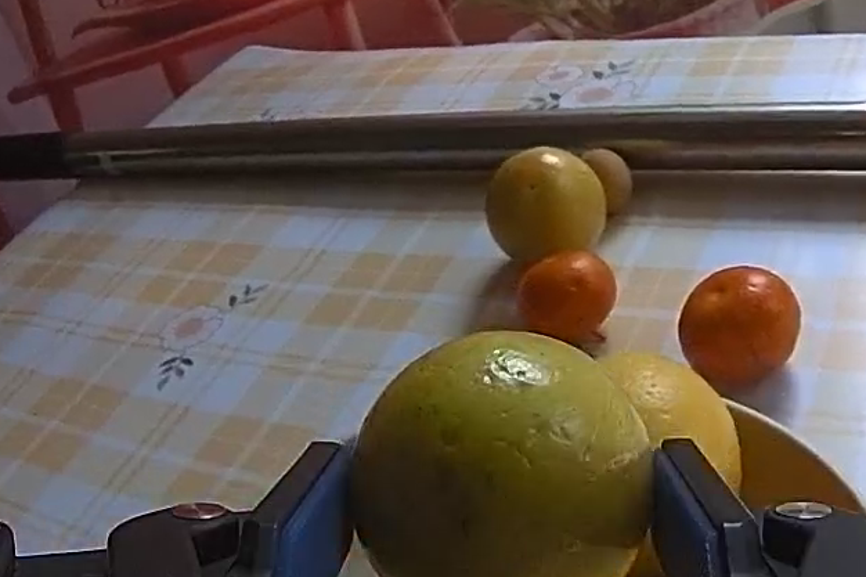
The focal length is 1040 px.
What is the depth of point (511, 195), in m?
0.387
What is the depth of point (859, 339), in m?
0.325
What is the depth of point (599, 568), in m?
0.129
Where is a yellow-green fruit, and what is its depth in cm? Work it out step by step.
Location: (498, 480)
Edge pixels: (356, 455), (648, 508)
Apparent size = sqrt((648 - 356)**2 + (508 - 455)**2) = 297 px
Real size ~ 3.9 cm
Distance = focal length * real size / apparent size = 1040 * 3.9 / 297 = 13.7 cm
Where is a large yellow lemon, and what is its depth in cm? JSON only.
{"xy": [675, 400], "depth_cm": 25.0}
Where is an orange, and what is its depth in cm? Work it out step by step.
Location: (738, 318)
Edge pixels: (709, 275), (770, 373)
Apparent size = sqrt((770 - 709)**2 + (373 - 275)**2) = 115 px
Real size ~ 3.6 cm
Distance = focal length * real size / apparent size = 1040 * 3.6 / 115 = 32.6 cm
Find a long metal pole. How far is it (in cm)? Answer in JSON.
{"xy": [760, 137], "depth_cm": 41.0}
